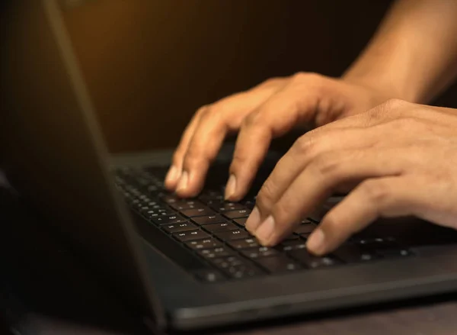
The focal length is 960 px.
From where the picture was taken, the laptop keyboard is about 611 mm away.
